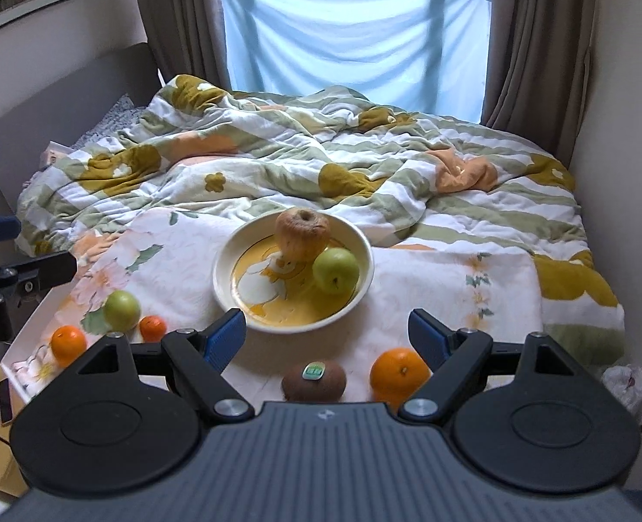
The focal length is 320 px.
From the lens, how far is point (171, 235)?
0.474m

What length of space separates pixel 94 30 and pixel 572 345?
6.662ft

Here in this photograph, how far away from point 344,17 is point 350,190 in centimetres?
98.3

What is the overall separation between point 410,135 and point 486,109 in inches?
19.76

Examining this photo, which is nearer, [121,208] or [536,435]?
[536,435]

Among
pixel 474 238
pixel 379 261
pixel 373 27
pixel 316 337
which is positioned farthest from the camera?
pixel 373 27

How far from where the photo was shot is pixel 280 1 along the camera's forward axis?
114.8cm

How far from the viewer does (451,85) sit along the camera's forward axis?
1.227 m

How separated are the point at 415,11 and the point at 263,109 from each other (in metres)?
0.800

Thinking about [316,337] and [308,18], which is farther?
[308,18]

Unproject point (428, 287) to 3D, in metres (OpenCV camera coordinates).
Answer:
(0.133, 0.034, 0.384)

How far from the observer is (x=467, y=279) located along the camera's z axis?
0.389 m

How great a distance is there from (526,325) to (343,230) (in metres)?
0.266

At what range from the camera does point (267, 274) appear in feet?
1.330

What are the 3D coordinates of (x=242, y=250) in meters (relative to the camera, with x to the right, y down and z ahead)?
(-0.106, -0.014, 0.425)

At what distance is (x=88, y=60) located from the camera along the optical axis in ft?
3.247

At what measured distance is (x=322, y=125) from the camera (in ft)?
3.418

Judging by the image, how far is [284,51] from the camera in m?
1.338

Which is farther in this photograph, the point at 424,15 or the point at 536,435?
the point at 424,15

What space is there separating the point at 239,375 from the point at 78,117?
1.404 metres

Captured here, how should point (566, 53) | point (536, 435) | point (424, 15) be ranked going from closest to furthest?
1. point (536, 435)
2. point (566, 53)
3. point (424, 15)

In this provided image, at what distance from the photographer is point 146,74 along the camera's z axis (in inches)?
51.50

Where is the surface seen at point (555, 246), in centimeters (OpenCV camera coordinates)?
(56.8, -2.3, 63.3)
